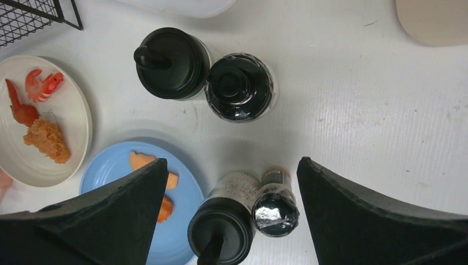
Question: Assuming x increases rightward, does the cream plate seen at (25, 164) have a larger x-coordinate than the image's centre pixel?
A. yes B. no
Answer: B. no

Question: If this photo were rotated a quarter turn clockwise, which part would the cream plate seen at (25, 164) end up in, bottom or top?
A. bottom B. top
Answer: B. top

